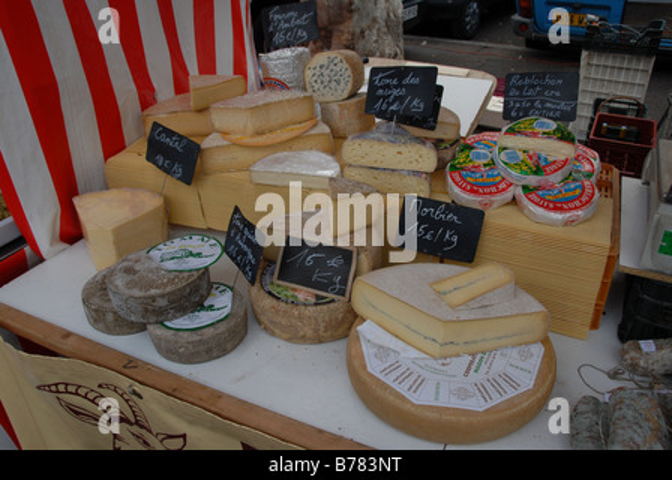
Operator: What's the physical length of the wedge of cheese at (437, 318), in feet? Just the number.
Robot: 1.1
